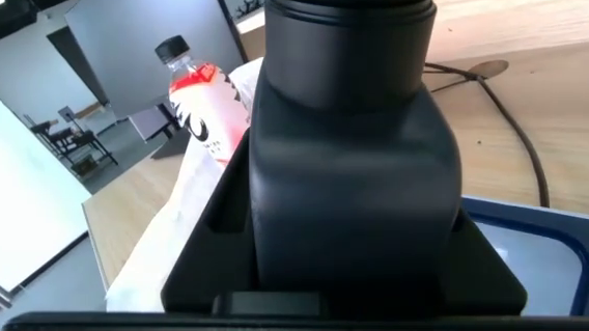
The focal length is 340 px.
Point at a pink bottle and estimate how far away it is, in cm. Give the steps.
Pixel: (212, 113)
Endpoints: (178, 118), (224, 74)
Apparent size = √((224 - 178)² + (118 - 74)²) = 64 px
Actual size ≈ 6.3 cm
Distance from the camera = focal length × actual size / apparent size = 340 × 6.3 / 64 = 33.5 cm
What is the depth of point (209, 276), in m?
0.07
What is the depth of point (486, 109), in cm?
35.4
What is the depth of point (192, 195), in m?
0.40
